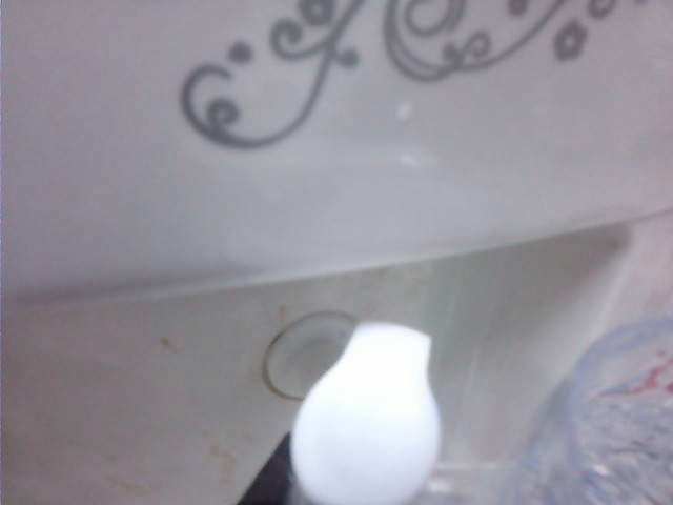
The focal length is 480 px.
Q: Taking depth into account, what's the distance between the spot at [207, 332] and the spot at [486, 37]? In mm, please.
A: 94
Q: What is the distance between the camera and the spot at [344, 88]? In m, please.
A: 0.068
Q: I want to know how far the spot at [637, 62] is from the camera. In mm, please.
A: 85
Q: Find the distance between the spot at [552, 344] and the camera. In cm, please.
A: 13.5
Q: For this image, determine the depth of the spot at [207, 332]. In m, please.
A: 0.125
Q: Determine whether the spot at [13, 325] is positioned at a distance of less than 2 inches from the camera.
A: No
